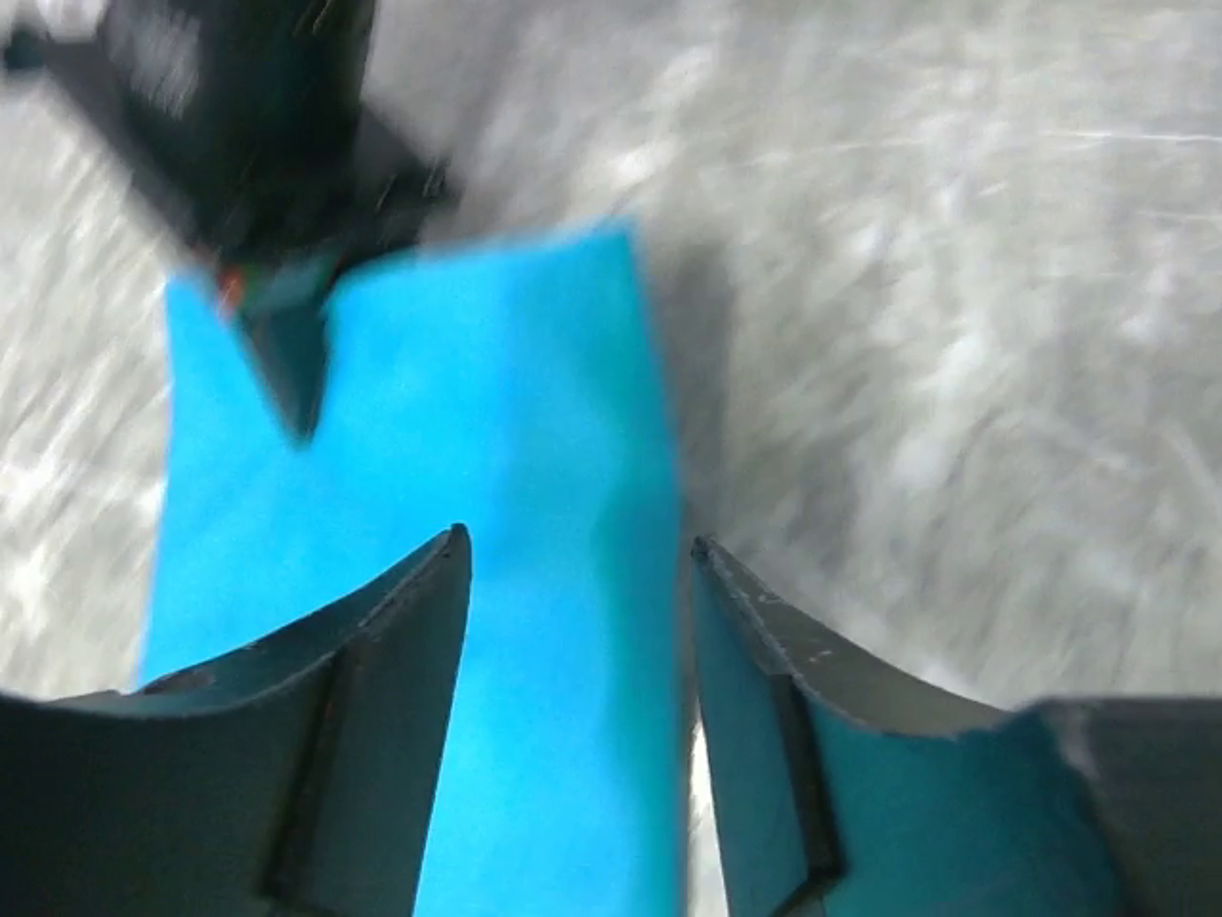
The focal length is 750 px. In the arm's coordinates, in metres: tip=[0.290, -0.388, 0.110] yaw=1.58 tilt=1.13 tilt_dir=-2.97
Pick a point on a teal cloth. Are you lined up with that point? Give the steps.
Teal cloth: at (499, 405)
Going straight down, the gripper lands at: (677, 579)
Gap right in the image ~ -0.051 m
Gap up in the image ~ 0.052 m
Image right, in the arm's axes = (cos(yaw), sin(yaw)) = (cos(1.58), sin(1.58)) = (-0.009, 1.000)
Image up, in the arm's axes = (-sin(yaw), cos(yaw)) = (-1.000, -0.009)
Move = gap right * image right + gap up * image up = -0.051 * (-0.009, 1.000) + 0.052 * (-1.000, -0.009) = (-0.052, -0.051) m
New position = tip + move = (0.290, -0.388) + (-0.052, -0.051) = (0.238, -0.439) m
Length of the move = sqrt((-0.052)**2 + (-0.051)**2) = 0.073 m
Lined up (within 0.02 m)? 0.073 >= 0.02, so no
